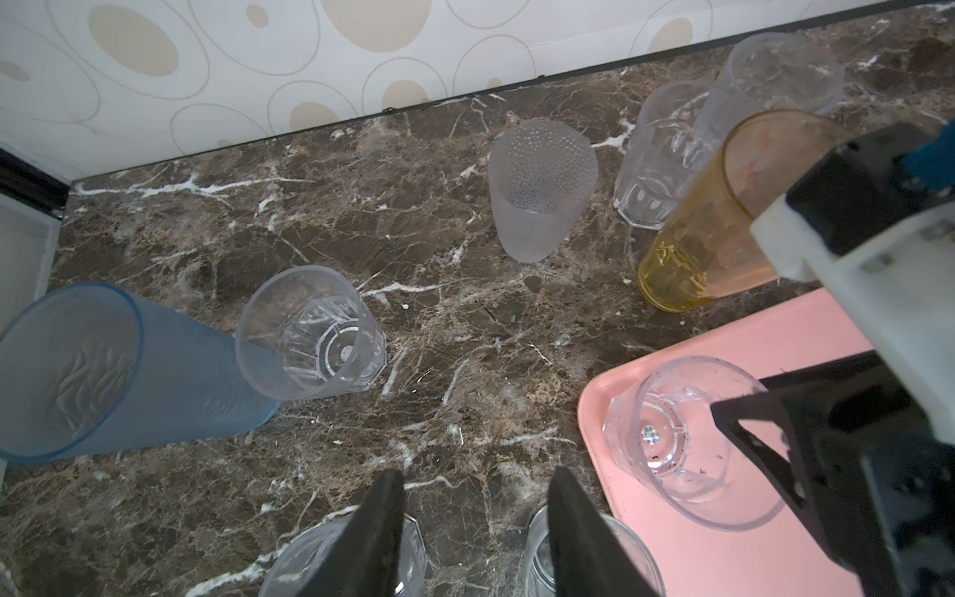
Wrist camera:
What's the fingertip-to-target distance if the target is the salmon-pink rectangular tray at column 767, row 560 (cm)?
28
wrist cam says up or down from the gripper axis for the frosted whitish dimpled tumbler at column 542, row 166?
up
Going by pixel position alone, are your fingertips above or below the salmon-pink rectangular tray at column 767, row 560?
above
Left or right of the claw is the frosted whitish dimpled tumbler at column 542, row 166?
right
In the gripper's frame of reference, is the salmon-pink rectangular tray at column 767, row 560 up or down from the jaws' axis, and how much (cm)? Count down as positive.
17
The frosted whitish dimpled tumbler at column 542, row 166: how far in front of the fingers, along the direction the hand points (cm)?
21
